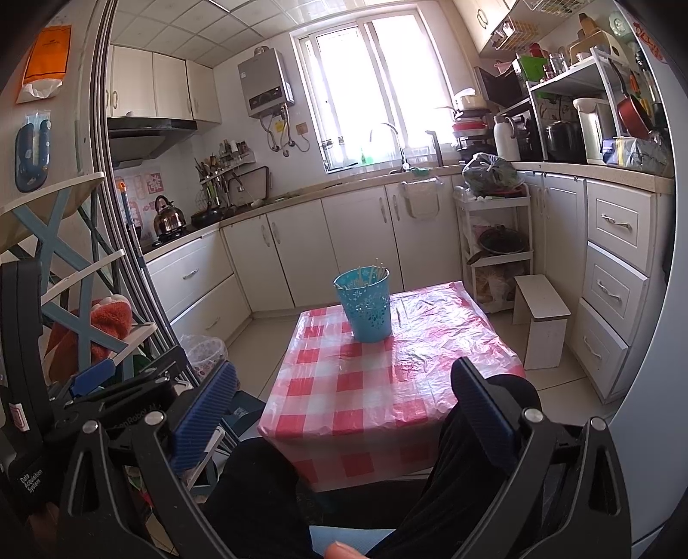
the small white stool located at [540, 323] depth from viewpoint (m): 0.76
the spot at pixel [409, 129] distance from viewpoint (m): 1.66
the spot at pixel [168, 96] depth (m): 1.17
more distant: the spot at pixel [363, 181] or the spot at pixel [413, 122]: spot at pixel [413, 122]
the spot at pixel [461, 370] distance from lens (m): 0.10
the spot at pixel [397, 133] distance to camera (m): 1.54
